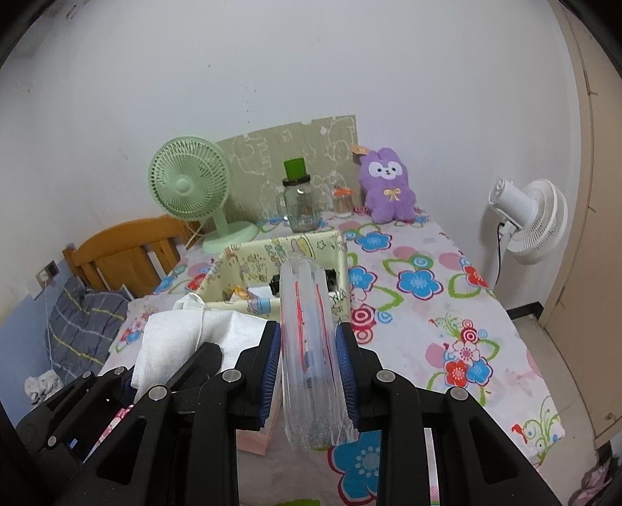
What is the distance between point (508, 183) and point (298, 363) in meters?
0.76

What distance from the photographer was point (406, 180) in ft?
1.97

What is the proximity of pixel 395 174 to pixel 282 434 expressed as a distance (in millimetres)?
607

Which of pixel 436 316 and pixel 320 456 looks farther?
pixel 436 316

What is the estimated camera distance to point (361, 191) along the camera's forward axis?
0.73 metres

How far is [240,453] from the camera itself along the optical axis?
0.617ft

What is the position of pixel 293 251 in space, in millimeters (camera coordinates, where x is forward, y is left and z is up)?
(396, 29, 3)

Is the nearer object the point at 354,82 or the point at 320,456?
the point at 320,456

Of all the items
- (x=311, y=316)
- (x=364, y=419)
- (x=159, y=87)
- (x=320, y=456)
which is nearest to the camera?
(x=364, y=419)

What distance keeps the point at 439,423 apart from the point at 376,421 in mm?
23

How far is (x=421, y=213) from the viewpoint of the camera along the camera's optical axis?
62.3 cm

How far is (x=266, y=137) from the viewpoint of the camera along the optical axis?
2.147 ft

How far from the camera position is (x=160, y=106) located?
0.58 metres

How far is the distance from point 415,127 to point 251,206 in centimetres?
56.9

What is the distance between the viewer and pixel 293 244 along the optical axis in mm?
392

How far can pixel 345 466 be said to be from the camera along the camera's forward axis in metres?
0.17

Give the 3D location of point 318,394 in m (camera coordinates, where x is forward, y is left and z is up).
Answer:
(0.099, -0.004, -0.064)

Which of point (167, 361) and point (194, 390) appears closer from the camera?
point (194, 390)

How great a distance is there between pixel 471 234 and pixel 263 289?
0.77 m

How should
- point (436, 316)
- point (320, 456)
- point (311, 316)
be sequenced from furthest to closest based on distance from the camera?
point (436, 316)
point (320, 456)
point (311, 316)

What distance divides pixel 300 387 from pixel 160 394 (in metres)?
0.06

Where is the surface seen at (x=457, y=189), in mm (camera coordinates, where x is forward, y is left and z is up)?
(694, -486, 217)

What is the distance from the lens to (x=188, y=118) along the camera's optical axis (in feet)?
2.01
